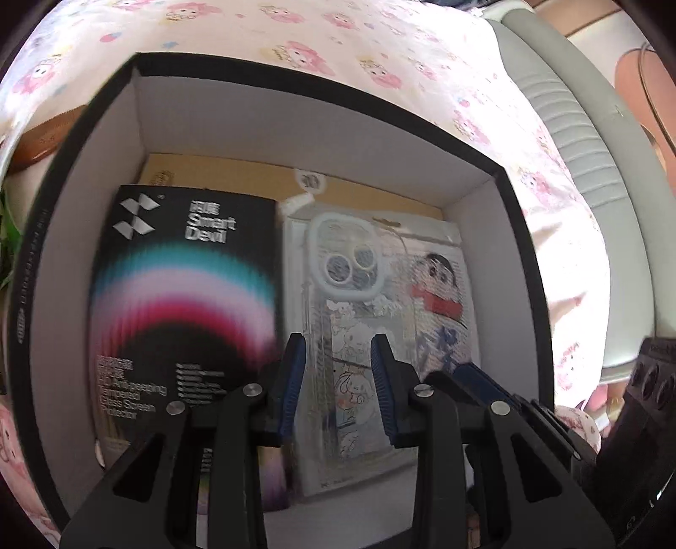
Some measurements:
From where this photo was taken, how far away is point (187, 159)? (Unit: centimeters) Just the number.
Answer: 15.2
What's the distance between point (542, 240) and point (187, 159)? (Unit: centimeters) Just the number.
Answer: 48.4
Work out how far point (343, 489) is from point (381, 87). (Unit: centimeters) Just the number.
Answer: 46.1
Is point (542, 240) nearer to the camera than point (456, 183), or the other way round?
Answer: point (456, 183)
